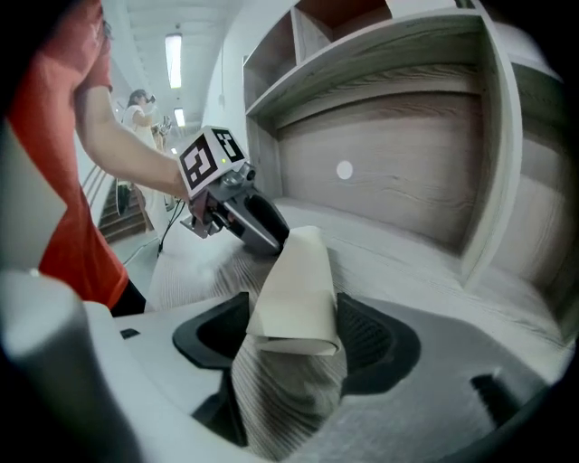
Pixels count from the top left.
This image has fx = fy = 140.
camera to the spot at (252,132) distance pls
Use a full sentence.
Judging by eye, the spot at (252,132) is 0.442 m from the camera.

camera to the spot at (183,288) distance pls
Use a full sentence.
Judging by eye, the spot at (183,288) is 0.151 m from the camera.

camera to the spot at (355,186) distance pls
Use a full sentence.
Judging by eye, the spot at (355,186) is 0.328 m from the camera.

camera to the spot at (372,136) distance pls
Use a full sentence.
Judging by eye, the spot at (372,136) is 0.248 m from the camera.

